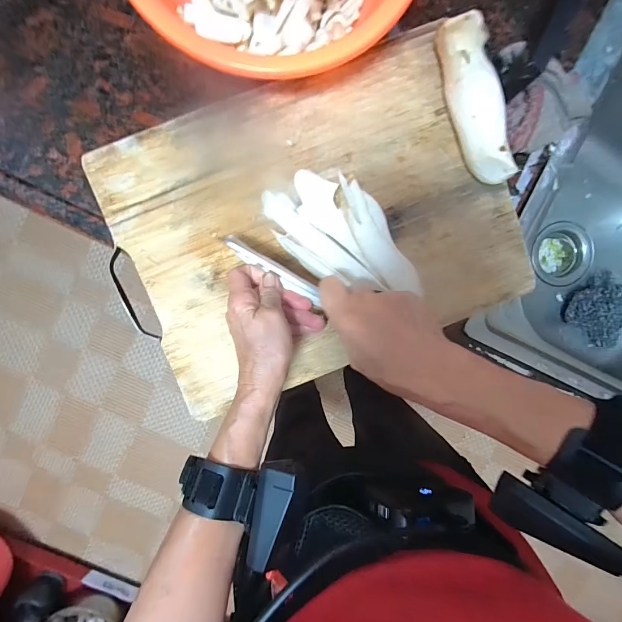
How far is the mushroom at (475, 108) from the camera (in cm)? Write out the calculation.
Endpoints: (453, 17), (497, 185)
Real span ≈ 15.9 cm
Apparent span = sqrt((497 - 453)^2 + (185 - 17)^2) = 174 px
Focal length ≈ 340 px
Depth = focal length * real span / apparent span = 340 * 15.9 / 174 = 31.1 cm
